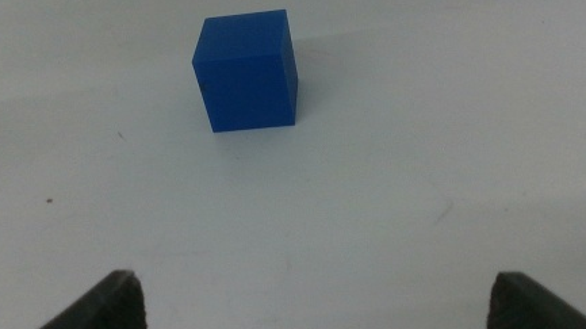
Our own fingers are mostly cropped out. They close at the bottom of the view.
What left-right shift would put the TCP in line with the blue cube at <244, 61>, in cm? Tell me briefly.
Close to 2.8 centimetres to the left.
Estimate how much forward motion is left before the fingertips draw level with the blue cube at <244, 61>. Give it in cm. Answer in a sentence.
It's 22.9 centimetres.
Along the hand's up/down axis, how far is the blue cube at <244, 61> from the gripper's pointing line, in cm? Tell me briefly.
Around 0.3 centimetres up, I think.
